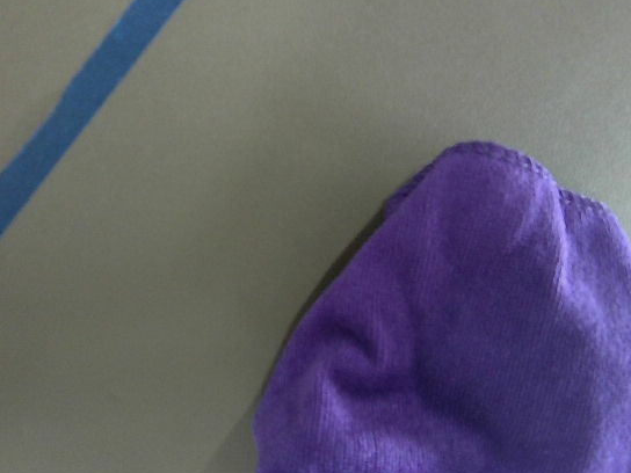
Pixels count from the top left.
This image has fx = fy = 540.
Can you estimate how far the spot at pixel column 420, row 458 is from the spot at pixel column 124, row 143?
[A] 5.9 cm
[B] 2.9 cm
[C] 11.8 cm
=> [C]
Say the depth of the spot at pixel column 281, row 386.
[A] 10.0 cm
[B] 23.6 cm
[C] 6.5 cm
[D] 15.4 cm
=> [D]
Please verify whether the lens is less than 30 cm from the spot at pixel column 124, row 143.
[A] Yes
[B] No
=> [A]
